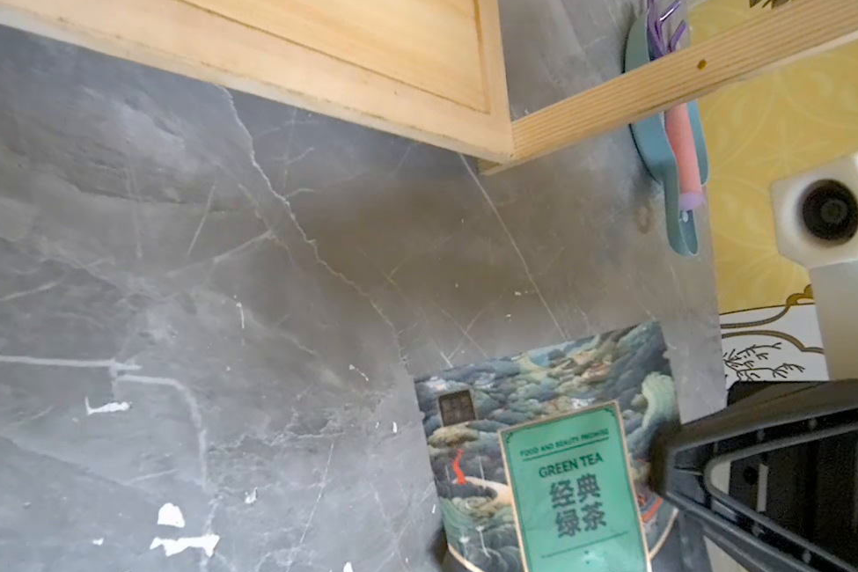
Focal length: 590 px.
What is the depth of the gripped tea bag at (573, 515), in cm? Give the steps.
Actual size: about 6.4 cm
Edges: (446, 542), (659, 497)
Apparent size = sqrt((659 - 446)^2 + (542 - 497)^2) = 218 px
Distance = focal length * actual size / apparent size = 590 * 6.4 / 218 = 17.3 cm
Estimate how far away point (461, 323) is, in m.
0.309
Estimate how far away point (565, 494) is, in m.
0.165
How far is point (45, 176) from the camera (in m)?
0.176
